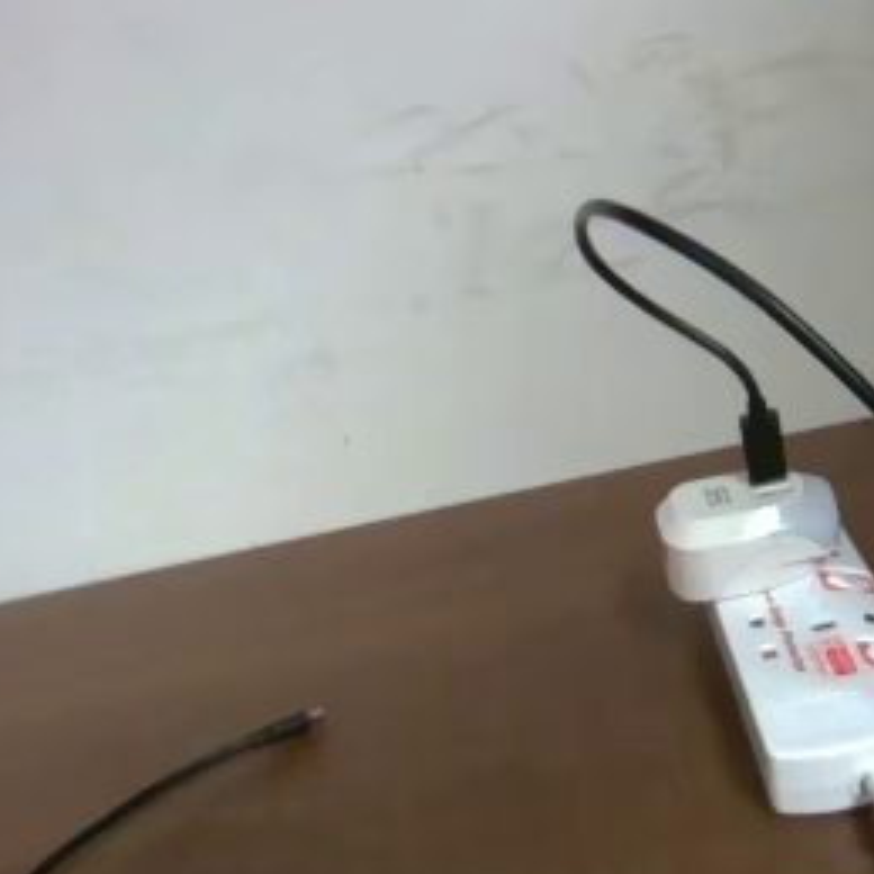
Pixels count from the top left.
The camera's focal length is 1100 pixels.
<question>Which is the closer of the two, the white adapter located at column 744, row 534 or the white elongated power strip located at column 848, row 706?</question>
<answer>The white elongated power strip.</answer>
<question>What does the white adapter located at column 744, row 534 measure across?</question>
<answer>The white adapter located at column 744, row 534: about 4.6cm.</answer>
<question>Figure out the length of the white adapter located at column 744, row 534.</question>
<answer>Estimated 6.7cm.</answer>
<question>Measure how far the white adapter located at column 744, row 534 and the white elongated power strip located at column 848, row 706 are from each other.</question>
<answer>9.0cm or so.</answer>
